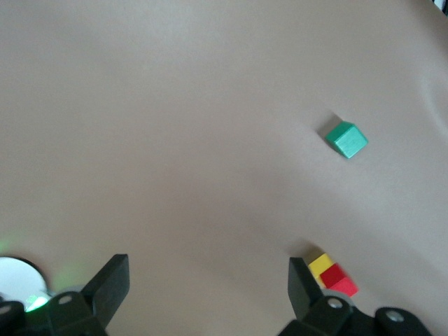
Prompt: How wide is the red block @ x=334, y=279, so I know how far to open the claw?
A) 43 mm B) 24 mm
Response: A) 43 mm

Prompt: Compare the depth of the small matte bright-yellow cube @ x=323, y=262 and the green cube @ x=347, y=140. Which is farther?
A) the green cube B) the small matte bright-yellow cube
Response: B) the small matte bright-yellow cube

Prompt: I want to know how far the red block @ x=334, y=279 is from the camera.
A) 400 mm B) 563 mm
Response: B) 563 mm

